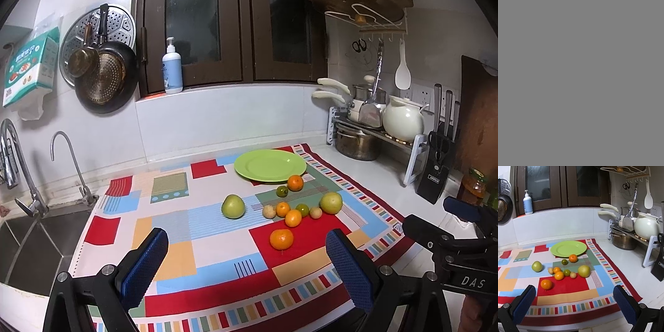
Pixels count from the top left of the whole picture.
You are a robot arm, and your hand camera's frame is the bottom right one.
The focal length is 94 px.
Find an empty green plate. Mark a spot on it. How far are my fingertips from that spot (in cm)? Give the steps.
Where the fingertips would meet: at (575, 283), depth ~ 12.9 cm
Empty green plate: at (568, 248), depth ~ 59.5 cm
Ahead = object depth - fingertip depth = 59.5 - 12.9 = 46.6 cm
Right of the fingertips ~ -3.8 cm
Down from the fingertips ~ -9.1 cm
Distance = sqrt(ahead**2 + right**2 + down**2) = sqrt(46.6**2 + (-3.8)**2 + (-9.1)**2) = 47.6 cm
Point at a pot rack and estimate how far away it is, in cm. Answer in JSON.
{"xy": [631, 233], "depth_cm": 45.8}
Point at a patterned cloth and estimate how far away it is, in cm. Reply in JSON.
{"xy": [512, 274], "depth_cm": 39.2}
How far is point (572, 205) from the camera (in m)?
0.63
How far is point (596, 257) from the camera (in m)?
0.50
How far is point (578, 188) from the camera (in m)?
0.57
